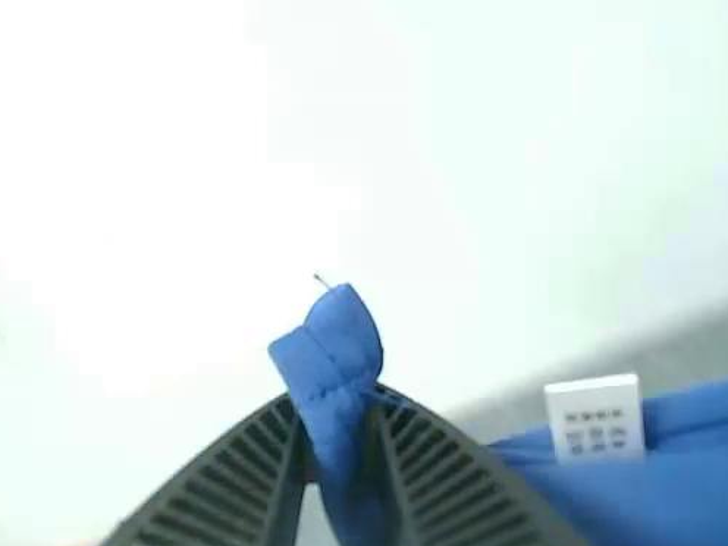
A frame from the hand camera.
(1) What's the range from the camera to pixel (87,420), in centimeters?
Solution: 58.4 cm.
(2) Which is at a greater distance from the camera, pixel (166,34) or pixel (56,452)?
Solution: Pixel (56,452).
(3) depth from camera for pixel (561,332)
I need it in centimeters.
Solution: 56.3 cm.
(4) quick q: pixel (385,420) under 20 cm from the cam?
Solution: Yes.
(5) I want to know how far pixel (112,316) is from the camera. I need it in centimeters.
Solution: 52.0 cm.
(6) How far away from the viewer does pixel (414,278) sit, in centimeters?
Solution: 51.2 cm.
